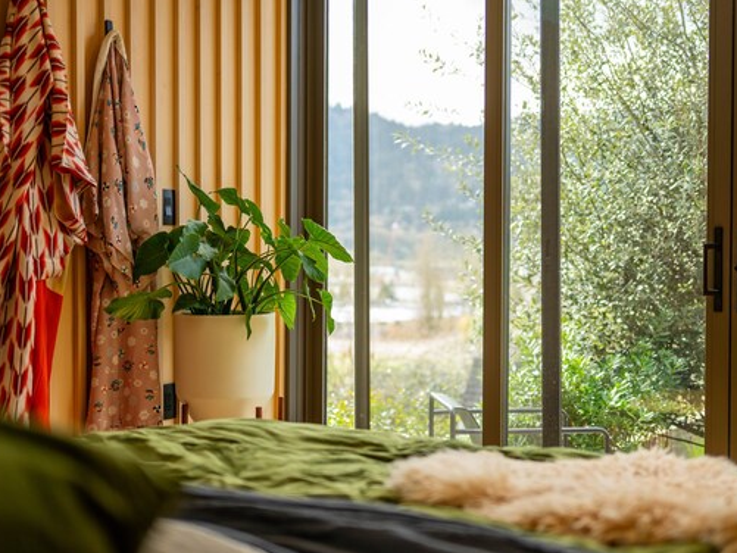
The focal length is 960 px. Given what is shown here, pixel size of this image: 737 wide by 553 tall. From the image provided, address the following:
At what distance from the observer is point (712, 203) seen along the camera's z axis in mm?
3074

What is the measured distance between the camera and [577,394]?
11.6ft

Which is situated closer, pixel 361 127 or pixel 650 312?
pixel 650 312

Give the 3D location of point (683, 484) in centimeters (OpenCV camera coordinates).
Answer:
(45, 30, 134)

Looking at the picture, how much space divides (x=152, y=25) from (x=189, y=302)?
119 cm

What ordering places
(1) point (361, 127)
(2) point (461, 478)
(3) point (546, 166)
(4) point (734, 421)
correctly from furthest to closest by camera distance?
(1) point (361, 127)
(3) point (546, 166)
(4) point (734, 421)
(2) point (461, 478)

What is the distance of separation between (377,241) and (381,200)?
0.19 metres

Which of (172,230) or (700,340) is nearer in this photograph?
(700,340)

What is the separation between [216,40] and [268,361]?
148 centimetres

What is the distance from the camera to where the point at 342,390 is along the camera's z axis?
15.1ft

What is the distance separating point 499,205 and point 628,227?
62 cm

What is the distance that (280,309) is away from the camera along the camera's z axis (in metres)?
4.16

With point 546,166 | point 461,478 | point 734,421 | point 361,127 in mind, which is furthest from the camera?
point 361,127

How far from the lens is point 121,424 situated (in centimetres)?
389

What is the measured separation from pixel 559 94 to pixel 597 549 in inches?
105

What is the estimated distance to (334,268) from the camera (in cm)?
455

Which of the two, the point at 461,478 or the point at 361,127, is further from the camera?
the point at 361,127

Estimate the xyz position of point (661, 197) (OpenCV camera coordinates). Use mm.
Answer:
(1003, -270, 3238)

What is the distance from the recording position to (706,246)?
3.08 metres

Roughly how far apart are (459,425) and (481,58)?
60.9 inches

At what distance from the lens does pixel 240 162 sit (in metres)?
4.46

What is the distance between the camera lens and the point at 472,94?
3939 millimetres

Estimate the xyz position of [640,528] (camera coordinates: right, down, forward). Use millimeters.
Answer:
(344, 319, 1195)
